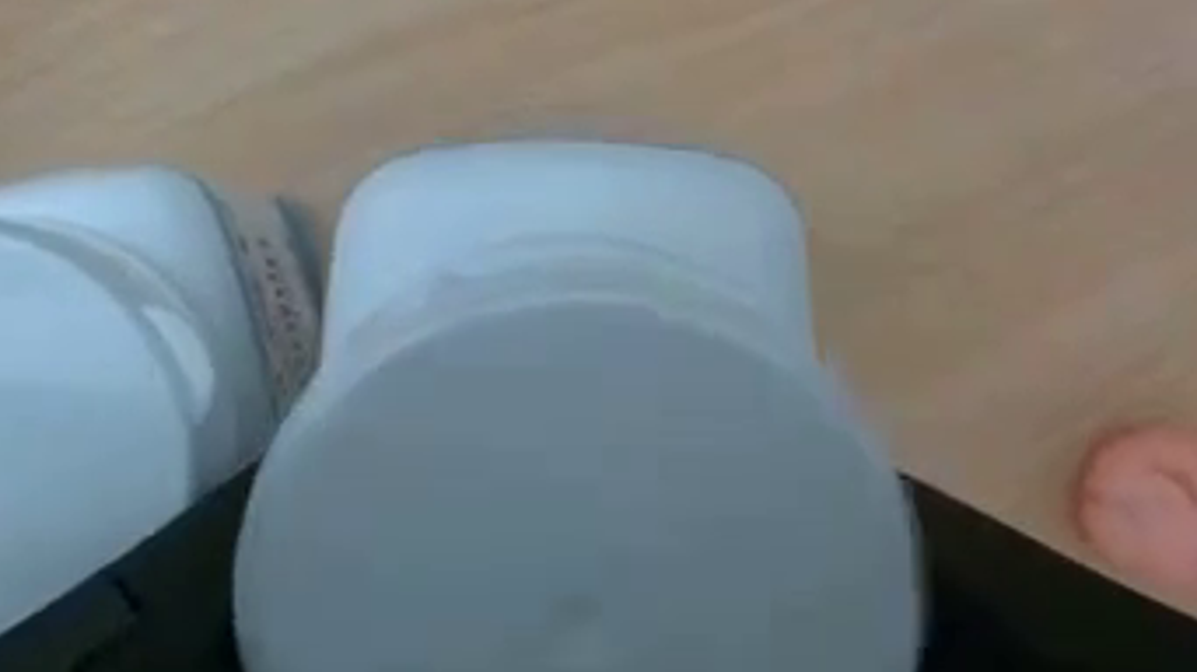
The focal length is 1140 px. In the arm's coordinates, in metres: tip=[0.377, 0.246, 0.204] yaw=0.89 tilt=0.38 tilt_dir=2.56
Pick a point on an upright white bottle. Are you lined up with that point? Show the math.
Upright white bottle: pixel (575, 551)
Spot straight below the gripper: (550, 479)
Gap right in the picture ~ -0.001 m
Gap up in the picture ~ 0.002 m
Picture right, in the arm's axes = (cos(yaw), sin(yaw)) = (cos(0.89), sin(0.89)) = (0.629, 0.777)
Picture up, in the arm's axes = (-sin(yaw), cos(yaw)) = (-0.777, 0.629)
Move = gap right * picture right + gap up * picture up = -0.001 * (0.629, 0.777) + 0.002 * (-0.777, 0.629) = (-0.002, 0.000) m
Goal = tip + move = (0.377, 0.246) + (-0.002, 0.000) = (0.375, 0.246) m
Length of the move = sqrt((-0.002)**2 + 0.000**2) = 0.002 m
Lined up (within 0.02 m)? 0.002 < 0.02, so yes
